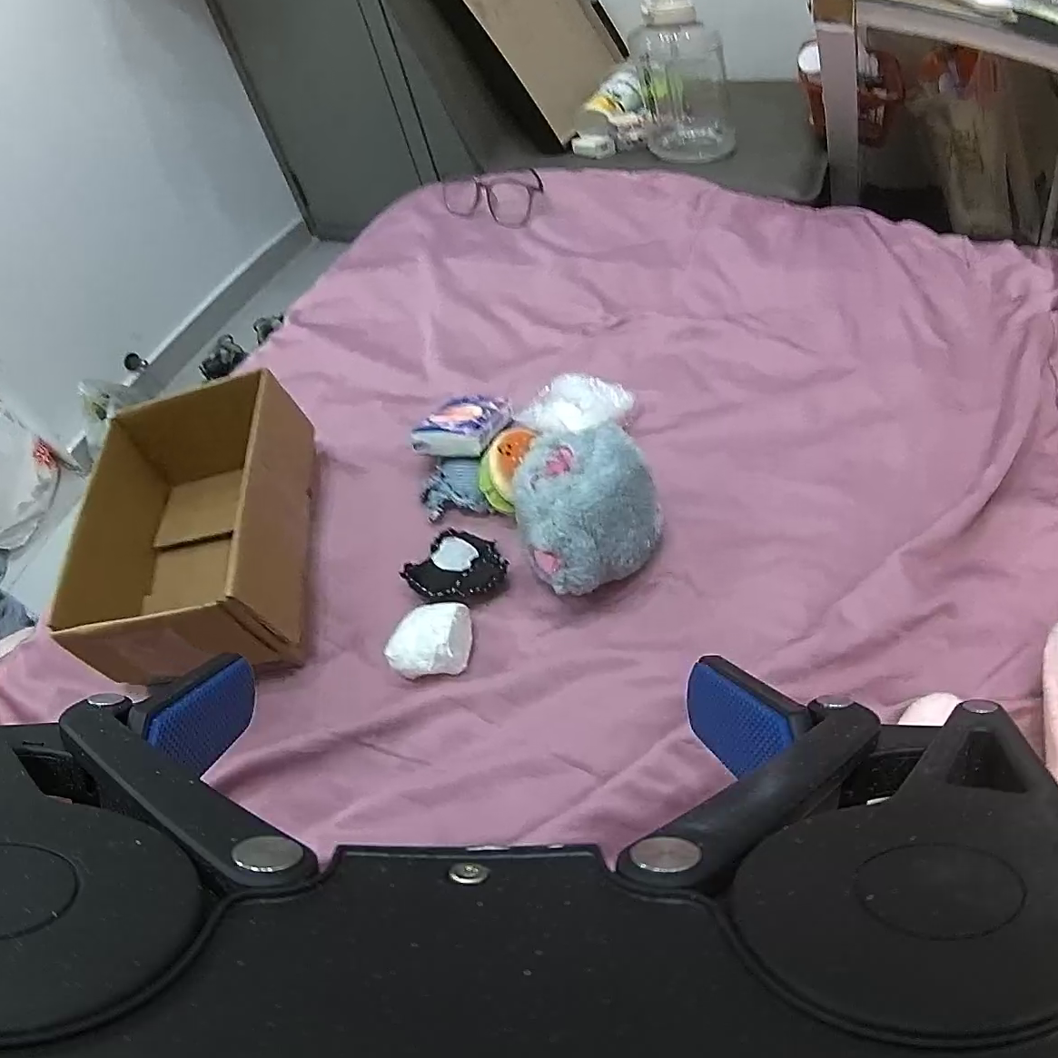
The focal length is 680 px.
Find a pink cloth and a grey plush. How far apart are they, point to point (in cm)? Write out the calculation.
Pink cloth: at (890, 431), depth ~ 38.7 cm
Grey plush: at (587, 509), depth ~ 34.9 cm
Offset in the image plane ~ 22.4 cm
Depth offset = 38.7 - 34.9 = 3.8 cm
Distance = sqrt(offset in the image plane**2 + depth offset**2) = sqrt(22.4**2 + 3.8**2) = 22.7 cm
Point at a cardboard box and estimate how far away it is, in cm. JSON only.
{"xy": [188, 546], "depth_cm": 51.0}
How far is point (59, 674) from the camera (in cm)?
46.4
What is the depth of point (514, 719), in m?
0.349
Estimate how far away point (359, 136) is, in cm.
144.1
